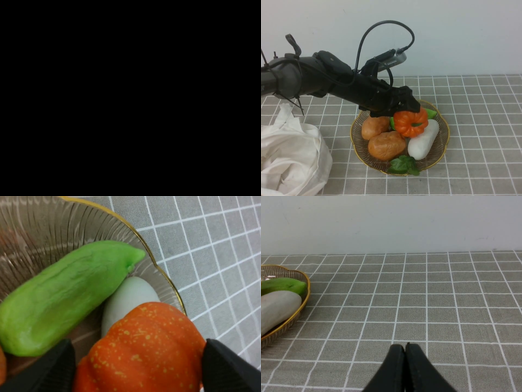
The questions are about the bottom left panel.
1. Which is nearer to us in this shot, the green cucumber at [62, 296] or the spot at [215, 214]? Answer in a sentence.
Looking at the green cucumber at [62, 296] and the spot at [215, 214], what sits nearer the lens is the green cucumber at [62, 296].
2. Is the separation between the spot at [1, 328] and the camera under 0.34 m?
Yes
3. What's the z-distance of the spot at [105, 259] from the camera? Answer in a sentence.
Looking through the camera, the spot at [105, 259] is about 177 mm away.
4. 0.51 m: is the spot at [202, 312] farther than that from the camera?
No
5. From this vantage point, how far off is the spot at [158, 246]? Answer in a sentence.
From the viewpoint of this photo, the spot at [158, 246] is 266 mm away.
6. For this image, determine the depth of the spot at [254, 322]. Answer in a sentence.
From the viewpoint of this photo, the spot at [254, 322] is 358 mm away.
